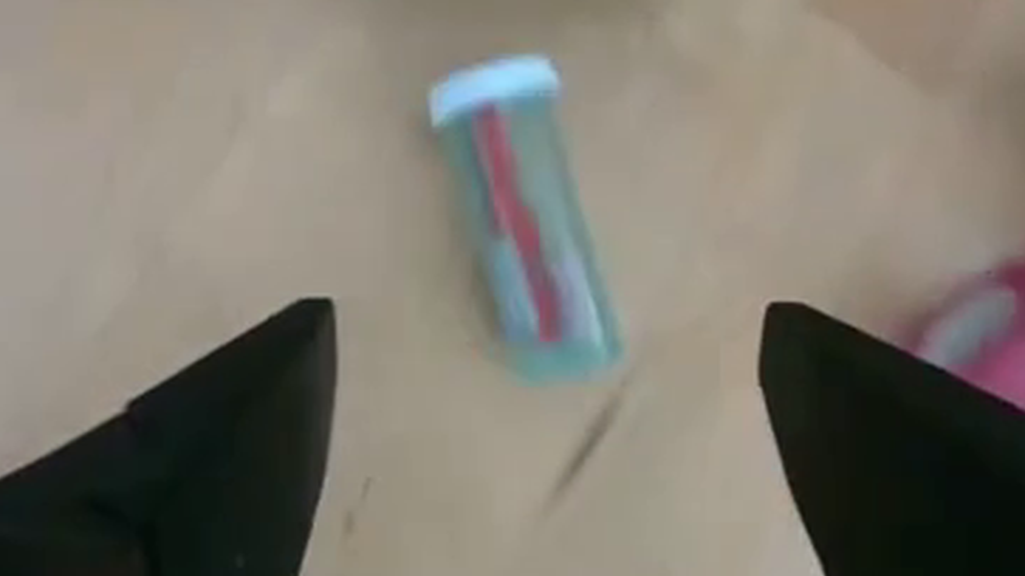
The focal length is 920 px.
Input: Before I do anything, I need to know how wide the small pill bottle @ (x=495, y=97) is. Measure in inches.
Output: 1
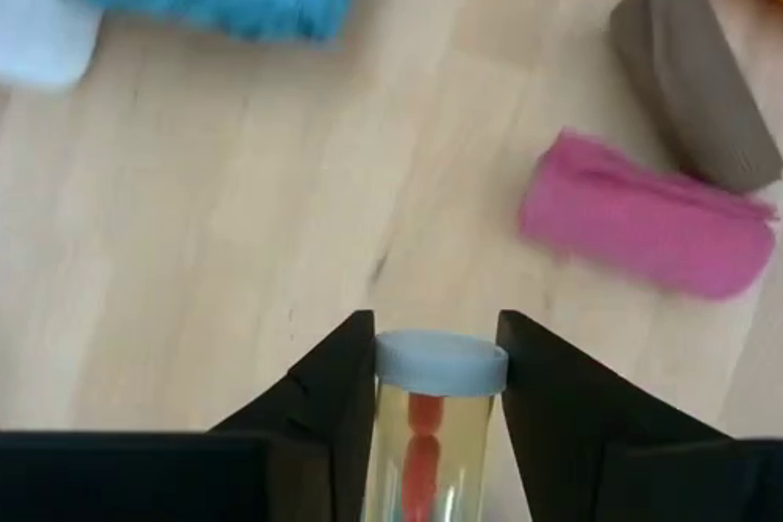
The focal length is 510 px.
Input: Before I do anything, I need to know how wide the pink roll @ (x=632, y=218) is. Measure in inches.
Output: 2
